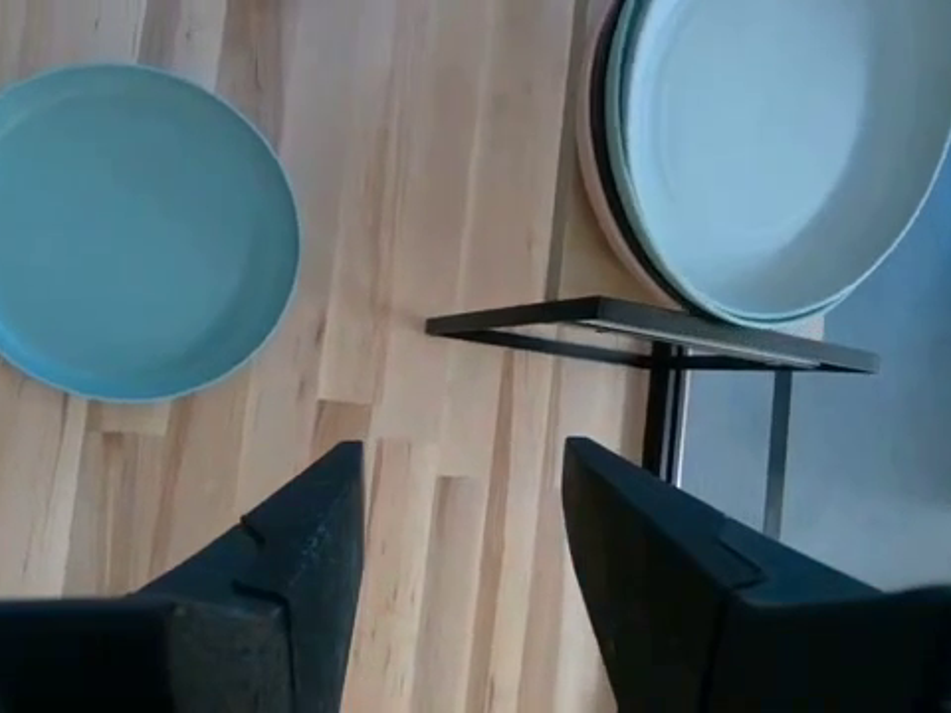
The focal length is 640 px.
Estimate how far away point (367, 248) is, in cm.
42.7
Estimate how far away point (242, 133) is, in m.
0.382
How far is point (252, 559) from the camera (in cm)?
6.5
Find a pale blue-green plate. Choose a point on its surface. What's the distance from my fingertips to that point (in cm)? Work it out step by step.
Where the fingertips would meet: at (469, 466), depth ≈ 10.9 cm
Pale blue-green plate: at (115, 226), depth ≈ 36.4 cm
Forward = object depth - fingertip depth = 36.4 - 10.9 = 25.5 cm
Right of the fingertips ≈ -17.6 cm
Down from the fingertips ≈ -9.3 cm
Distance = sqrt(forward^2 + right^2 + down^2) = sqrt(25.5^2 + (-17.6)^2 + (-9.3)^2) = 32.3 cm
